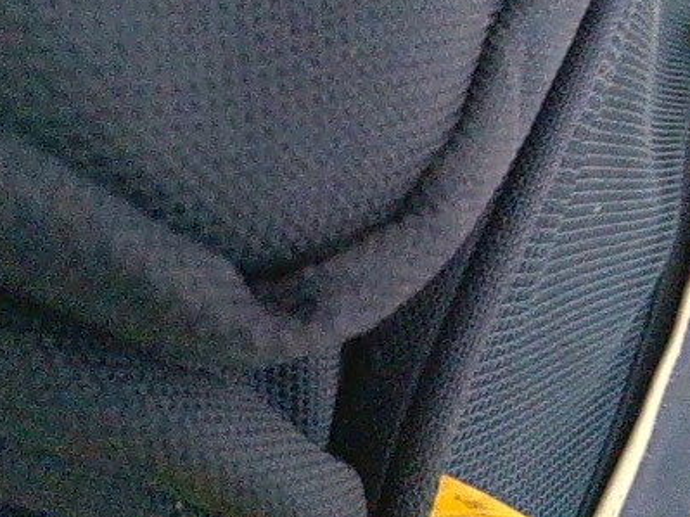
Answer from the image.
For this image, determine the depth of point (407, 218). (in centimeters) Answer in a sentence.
Point (407, 218) sits 6.7 centimeters from the camera.
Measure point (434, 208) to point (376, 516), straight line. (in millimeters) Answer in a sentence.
In the real scene, point (434, 208) and point (376, 516) are separated by 36 millimeters, point to point.
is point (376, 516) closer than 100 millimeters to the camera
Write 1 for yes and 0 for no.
1
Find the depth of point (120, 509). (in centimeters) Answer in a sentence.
The distance from the camera to point (120, 509) is 5.6 centimeters.
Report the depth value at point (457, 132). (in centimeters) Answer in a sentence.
The camera sees point (457, 132) at a depth of 7.3 centimeters.
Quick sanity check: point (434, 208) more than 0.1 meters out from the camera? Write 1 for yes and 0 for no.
0
